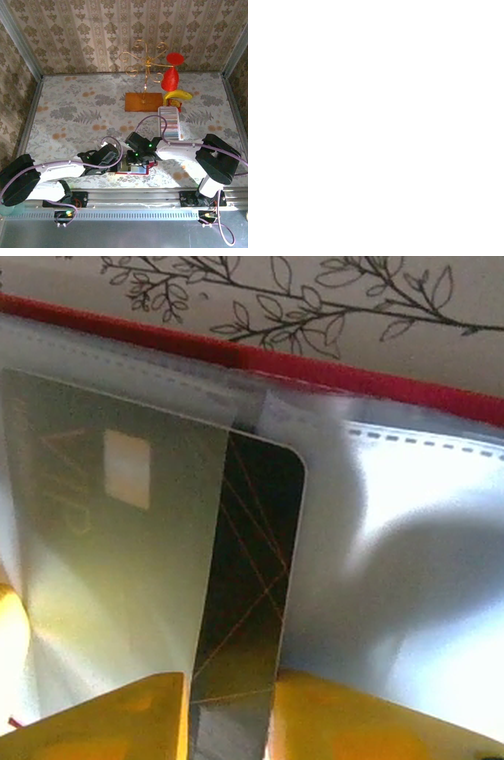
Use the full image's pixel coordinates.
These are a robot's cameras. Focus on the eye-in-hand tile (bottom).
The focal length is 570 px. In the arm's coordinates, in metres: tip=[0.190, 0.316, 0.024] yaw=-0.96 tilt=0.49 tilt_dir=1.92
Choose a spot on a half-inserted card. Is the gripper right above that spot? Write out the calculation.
Half-inserted card: at (252, 557)
Going straight down, the gripper lands at: (226, 700)
Gap right in the image ≈ 0.005 m
Gap up in the image ≈ 0.027 m
Image right, in the arm's axes = (cos(yaw), sin(yaw)) = (cos(-0.96), sin(-0.96)) = (0.574, -0.819)
Image up, in the arm's axes = (-sin(yaw), cos(yaw)) = (0.819, 0.574)
Move = gap right × image right + gap up × image up = 0.005 × (0.574, -0.819) + 0.027 × (0.819, 0.574) = (0.025, 0.011) m
New position = tip + move = (0.190, 0.316) + (0.025, 0.011) = (0.215, 0.327) m
Distance to move = √(0.025² + 0.011²) = 0.027 m
Lined up (within 0.02 m)? 0.027 ≥ 0.02, so no
